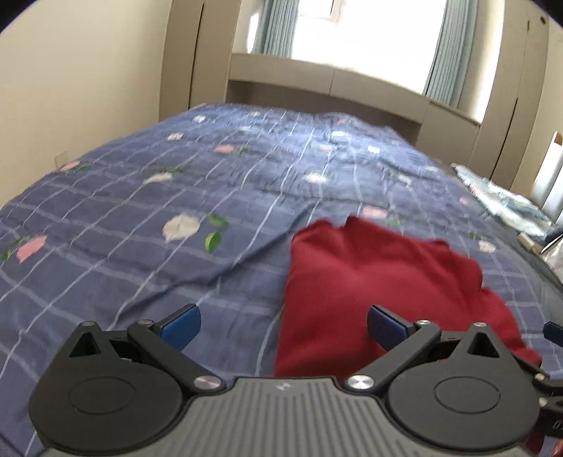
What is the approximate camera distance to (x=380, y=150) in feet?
2.578

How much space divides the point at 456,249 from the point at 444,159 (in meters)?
1.634

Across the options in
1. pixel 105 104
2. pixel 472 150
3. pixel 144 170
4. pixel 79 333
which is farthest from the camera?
pixel 472 150

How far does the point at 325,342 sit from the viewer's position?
0.152 metres

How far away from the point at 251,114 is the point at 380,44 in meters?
1.588

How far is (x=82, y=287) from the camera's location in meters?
0.191

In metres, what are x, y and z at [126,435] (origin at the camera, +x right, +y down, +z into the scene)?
(-0.033, 0.040, 0.035)

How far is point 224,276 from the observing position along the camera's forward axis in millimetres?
250

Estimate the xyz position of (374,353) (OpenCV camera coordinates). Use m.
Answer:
(0.055, 0.068, 0.142)

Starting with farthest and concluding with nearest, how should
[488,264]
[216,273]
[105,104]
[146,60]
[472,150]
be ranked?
[472,150]
[146,60]
[105,104]
[488,264]
[216,273]

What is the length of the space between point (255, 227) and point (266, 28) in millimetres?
2118

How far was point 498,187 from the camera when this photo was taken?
3.023 feet

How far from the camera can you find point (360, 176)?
53.1 centimetres

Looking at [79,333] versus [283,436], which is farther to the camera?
[79,333]

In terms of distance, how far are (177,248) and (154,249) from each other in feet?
0.087

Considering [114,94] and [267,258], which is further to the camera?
[114,94]

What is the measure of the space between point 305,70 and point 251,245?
161.0cm

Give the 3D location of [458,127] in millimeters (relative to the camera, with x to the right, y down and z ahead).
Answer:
(1240, -823, 1421)

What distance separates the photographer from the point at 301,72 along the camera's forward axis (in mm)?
1440

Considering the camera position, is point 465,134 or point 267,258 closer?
point 267,258

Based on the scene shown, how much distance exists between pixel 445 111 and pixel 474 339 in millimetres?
1928

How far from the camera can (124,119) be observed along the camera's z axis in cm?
131.2

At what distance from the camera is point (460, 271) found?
0.226 metres
